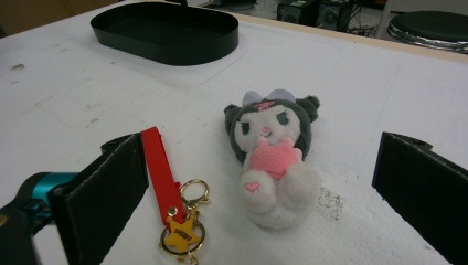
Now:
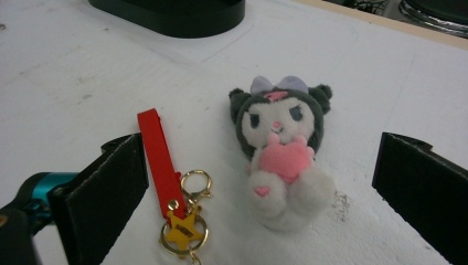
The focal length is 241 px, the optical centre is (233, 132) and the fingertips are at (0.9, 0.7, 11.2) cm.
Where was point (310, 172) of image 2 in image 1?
[296, 167]
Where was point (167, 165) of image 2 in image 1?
[167, 174]
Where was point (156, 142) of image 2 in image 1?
[156, 154]
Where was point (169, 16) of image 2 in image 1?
[169, 46]
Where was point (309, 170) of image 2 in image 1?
[295, 165]
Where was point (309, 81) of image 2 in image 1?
[298, 94]
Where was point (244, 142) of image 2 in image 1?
[237, 150]
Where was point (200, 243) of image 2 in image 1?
[198, 245]
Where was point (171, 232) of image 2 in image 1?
[170, 236]
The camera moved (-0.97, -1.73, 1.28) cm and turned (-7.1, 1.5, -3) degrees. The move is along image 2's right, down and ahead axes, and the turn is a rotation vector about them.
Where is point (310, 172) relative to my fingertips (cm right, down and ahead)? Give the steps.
Match in image 1: (296, 167)
Lens distortion: small
Corrected for the turn = (296, 167) rotated by (7.1, -1.5, 3) degrees = (288, 140)
Parallax in y = 140 − 172 = -32 px
Pixels from centre = 140 − 132 = 8 px
Depth = (focal length × move down − pixels from centre × move ahead) / parallax = (241 × (-1.73) − 8 × 1.28) / (-32) = (-416.93 − 10.24) / (-32) = -427.17 / (-32) = 13.3 cm
Right of the camera = (x − centre x) × depth / focal length = (310 − 233) × 13.3 / 241 = 4.2 cm
Down from the camera = (y − centre y) × depth / focal length = (172 − 132) × 13.3 / 241 = 2.2 cm
From the fingertips = (right, down, depth) − fingertips = (4.2, 2.2, 13.3) − (0.9, 0.7, 11.2) = (3.3, 1.5, 2.1) cm
Between the fingers? no
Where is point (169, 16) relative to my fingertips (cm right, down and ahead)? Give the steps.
Match in image 1: (169, 46)
Lens distortion: small, but the shift is too small to rely on once the turn is undone
Depth by eye ≈ 30.2 cm
Right of the camera ≈ -8.1 cm
Down from the camera ≈ -14.7 cm
From the fingertips = (right, down, depth) − fingertips = (-8.1, -14.7, 30.2) − (0.9, 0.7, 11.2) = (-9.0, -15.4, 19.0) cm
Between the fingers? no
